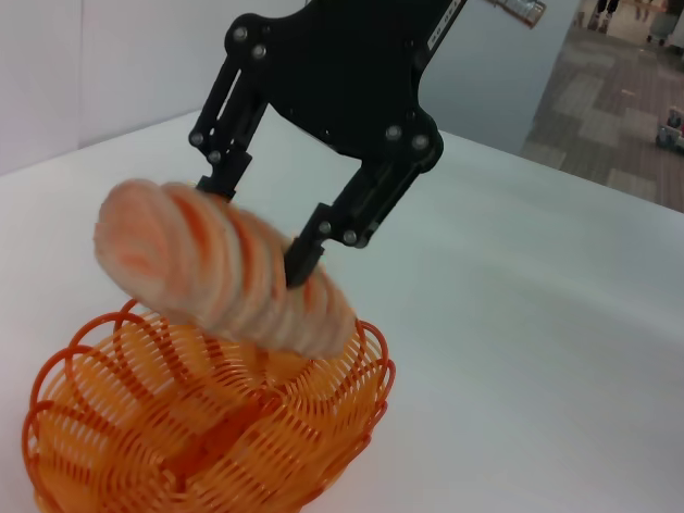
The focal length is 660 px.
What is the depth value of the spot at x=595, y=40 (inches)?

248.4 inches

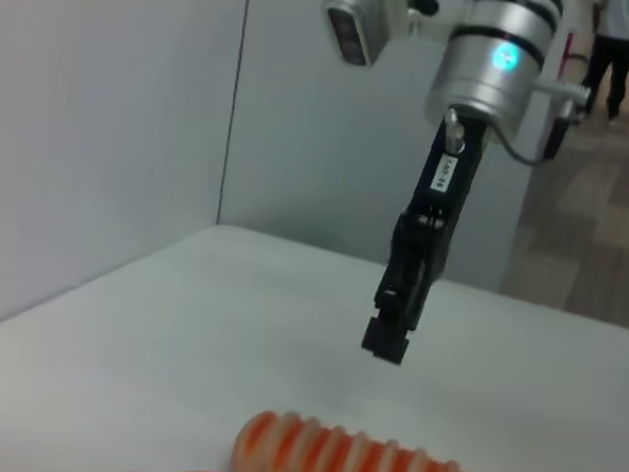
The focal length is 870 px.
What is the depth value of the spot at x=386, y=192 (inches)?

39.2 inches

